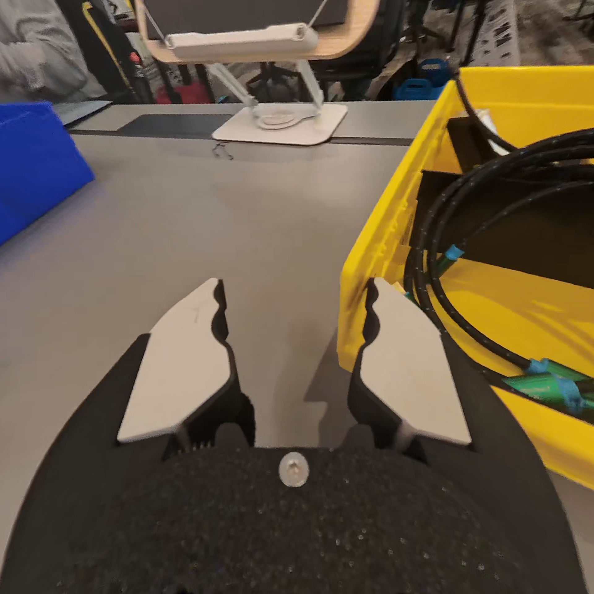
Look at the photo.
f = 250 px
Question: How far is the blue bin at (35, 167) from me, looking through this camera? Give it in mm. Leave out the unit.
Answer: 346

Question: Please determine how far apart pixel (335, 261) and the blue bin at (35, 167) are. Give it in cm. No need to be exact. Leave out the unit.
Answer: 44

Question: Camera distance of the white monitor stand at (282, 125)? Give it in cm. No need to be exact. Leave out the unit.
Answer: 45

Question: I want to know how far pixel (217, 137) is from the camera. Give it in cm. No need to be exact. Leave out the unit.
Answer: 46

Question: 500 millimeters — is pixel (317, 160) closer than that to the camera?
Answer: Yes

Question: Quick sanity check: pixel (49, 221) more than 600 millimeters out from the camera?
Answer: No

